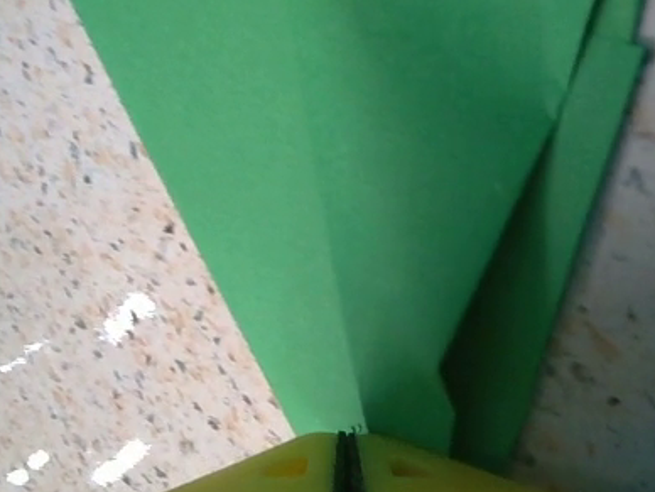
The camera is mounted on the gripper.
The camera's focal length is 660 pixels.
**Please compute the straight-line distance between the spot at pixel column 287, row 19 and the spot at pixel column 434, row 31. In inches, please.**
0.9

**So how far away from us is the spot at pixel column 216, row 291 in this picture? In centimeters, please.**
11.4

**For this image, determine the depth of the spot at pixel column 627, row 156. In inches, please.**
2.5

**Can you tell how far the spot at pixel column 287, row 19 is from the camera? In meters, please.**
0.084

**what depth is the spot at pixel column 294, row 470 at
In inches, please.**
3.2

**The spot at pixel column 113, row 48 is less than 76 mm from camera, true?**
No

